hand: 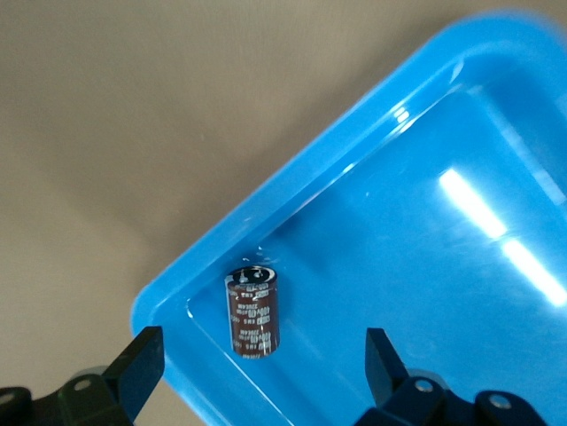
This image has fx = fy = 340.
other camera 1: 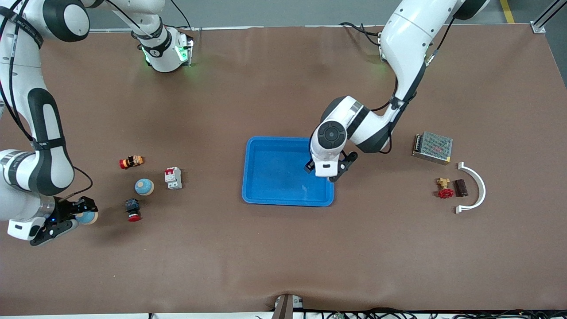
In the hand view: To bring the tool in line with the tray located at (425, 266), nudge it right.
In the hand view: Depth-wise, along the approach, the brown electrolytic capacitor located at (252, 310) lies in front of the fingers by 0.015 m.
